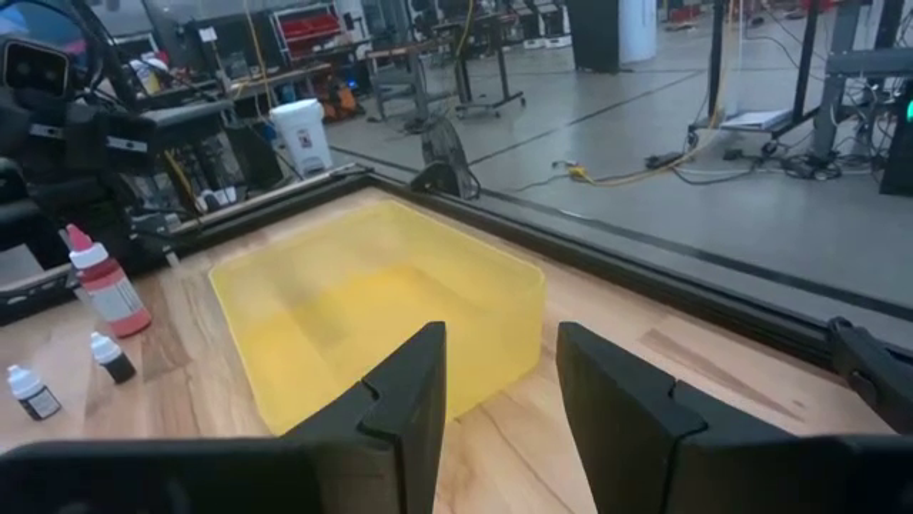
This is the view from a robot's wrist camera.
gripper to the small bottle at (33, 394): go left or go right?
left
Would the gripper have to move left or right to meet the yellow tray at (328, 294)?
left
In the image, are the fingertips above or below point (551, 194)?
below
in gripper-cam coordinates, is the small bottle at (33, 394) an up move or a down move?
down
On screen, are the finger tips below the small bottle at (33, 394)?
no
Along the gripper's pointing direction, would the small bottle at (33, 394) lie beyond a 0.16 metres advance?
yes
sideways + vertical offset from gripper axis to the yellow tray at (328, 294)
left by 0.143 metres; down by 0.143 metres
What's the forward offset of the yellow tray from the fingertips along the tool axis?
0.330 metres
